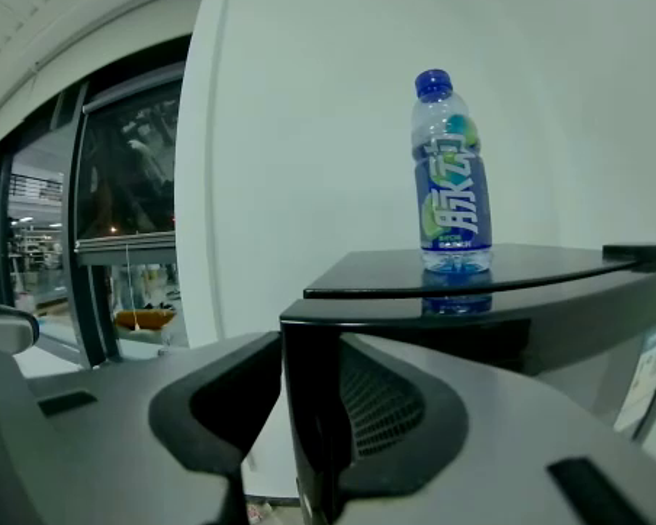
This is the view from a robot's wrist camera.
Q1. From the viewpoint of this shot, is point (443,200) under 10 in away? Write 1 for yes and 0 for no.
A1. 1

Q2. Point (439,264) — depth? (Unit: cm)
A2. Close to 20.0 cm.

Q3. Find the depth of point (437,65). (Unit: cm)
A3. The camera is 46.5 cm from point (437,65).

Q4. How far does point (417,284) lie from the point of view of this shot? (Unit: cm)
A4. It's about 15.9 cm away.

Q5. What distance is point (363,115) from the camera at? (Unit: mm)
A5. Maybe 482 mm.

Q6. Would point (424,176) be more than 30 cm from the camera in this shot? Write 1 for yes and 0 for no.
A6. 0

